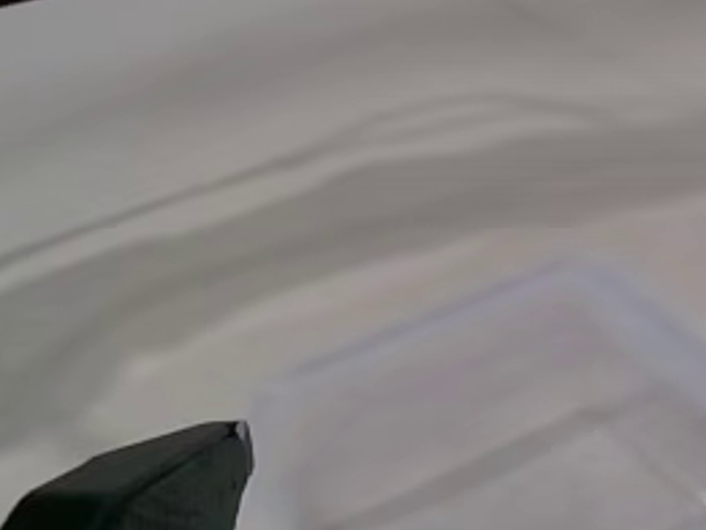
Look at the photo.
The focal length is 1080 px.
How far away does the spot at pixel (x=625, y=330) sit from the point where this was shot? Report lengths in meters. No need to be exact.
approximately 0.33m
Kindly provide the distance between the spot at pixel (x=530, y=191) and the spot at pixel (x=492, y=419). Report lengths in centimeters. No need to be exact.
approximately 14cm
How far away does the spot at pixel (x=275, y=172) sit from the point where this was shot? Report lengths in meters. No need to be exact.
approximately 0.47m
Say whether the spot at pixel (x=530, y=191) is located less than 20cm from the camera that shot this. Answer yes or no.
no
